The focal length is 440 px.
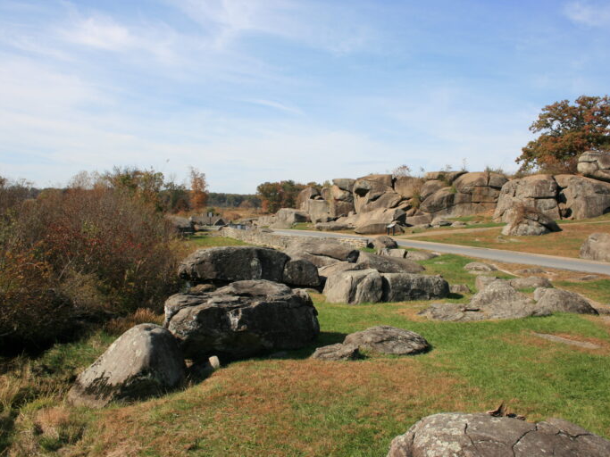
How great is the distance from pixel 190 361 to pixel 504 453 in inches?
281

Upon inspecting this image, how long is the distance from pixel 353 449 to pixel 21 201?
52.1 feet

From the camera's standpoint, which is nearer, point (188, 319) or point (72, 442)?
point (72, 442)

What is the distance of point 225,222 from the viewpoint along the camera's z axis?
188 feet

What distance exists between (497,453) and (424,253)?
22.8 metres

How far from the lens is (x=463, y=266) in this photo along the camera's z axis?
2264 cm

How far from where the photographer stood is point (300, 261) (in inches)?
683

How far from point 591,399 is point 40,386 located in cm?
971

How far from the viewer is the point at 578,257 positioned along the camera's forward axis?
24.3 metres

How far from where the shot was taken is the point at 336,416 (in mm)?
6481

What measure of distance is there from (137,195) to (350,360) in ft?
75.6

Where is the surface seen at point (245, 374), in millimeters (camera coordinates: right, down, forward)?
(-1119, 2737, 8216)

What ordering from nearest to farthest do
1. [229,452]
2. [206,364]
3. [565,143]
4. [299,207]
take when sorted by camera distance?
[229,452] → [206,364] → [565,143] → [299,207]

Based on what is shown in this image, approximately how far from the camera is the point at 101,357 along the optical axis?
8.07 metres

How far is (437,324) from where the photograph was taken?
12.2 metres

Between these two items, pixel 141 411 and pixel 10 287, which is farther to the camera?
pixel 10 287

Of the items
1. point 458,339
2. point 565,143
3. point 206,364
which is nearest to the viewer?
point 206,364

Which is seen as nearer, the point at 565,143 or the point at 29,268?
the point at 29,268

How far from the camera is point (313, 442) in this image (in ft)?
18.9

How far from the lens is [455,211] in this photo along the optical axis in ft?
154

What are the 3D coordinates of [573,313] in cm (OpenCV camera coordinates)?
(785, 249, 1263)

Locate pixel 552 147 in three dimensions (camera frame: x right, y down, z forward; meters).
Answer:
(26.18, -8.54, 45.83)

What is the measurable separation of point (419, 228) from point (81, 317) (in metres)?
35.4
